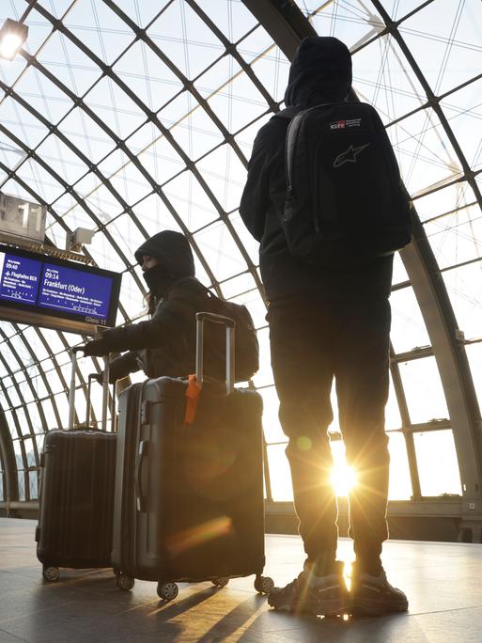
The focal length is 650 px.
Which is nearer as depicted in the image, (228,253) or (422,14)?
(422,14)

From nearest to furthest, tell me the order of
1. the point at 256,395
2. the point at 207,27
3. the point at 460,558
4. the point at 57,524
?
1. the point at 256,395
2. the point at 57,524
3. the point at 460,558
4. the point at 207,27

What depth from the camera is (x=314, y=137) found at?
264cm

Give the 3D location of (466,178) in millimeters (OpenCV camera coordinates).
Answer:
(5336, -3391, 15383)

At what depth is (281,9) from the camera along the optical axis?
14891 millimetres

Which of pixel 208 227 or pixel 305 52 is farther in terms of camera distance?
pixel 208 227

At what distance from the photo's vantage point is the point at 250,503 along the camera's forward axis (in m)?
3.20

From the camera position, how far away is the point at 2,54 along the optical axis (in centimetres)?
1806

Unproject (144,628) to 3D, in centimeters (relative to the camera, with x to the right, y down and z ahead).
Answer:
(-33, 106, 224)

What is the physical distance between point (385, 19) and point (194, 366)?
13525mm

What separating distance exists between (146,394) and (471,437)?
14684 millimetres

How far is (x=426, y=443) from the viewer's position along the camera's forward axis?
17859 millimetres

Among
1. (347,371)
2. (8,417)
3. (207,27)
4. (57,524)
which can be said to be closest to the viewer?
(347,371)

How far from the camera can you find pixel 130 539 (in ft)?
9.93

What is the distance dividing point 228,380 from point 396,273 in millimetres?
15617

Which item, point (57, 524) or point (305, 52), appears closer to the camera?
point (305, 52)

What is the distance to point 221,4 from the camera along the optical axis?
16.7 m

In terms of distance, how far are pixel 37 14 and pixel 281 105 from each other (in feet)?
26.4

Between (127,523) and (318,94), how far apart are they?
2.16 meters

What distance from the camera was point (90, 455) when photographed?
4066mm

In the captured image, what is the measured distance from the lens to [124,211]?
920 inches

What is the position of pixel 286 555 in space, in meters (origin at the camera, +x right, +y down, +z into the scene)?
(0.39, 2.00, 5.57)

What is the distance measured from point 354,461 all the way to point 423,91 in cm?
1448
